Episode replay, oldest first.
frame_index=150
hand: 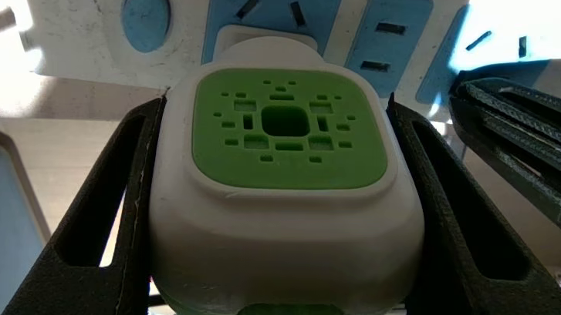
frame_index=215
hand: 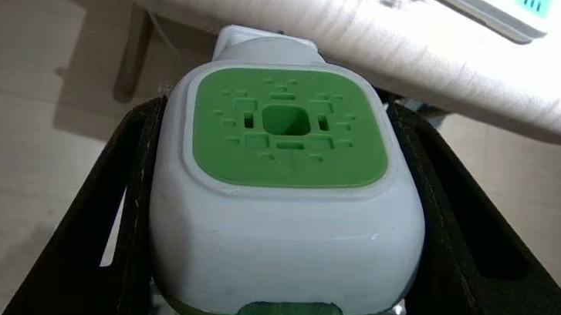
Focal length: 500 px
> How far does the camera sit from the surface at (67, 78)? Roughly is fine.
Looking through the camera, the surface at (67, 78) is about 40 in away.
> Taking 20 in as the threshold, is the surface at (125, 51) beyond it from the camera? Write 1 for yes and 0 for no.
1
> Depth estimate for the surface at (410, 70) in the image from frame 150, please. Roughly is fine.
The camera is separated from the surface at (410, 70) in the image from frame 150 by 6 in.
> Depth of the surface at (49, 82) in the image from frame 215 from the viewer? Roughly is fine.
The surface at (49, 82) in the image from frame 215 appears at a camera distance of 40 in.
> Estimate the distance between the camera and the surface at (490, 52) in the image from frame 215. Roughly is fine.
The estimated depth of the surface at (490, 52) in the image from frame 215 from the camera is 17 in.
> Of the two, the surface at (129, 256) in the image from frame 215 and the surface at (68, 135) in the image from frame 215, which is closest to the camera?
Between the surface at (129, 256) in the image from frame 215 and the surface at (68, 135) in the image from frame 215, the lens is nearest to the surface at (129, 256) in the image from frame 215.
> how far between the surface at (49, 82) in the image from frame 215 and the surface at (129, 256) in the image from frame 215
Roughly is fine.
distance from the surface at (49, 82) in the image from frame 215 to the surface at (129, 256) in the image from frame 215 is roughly 42 in
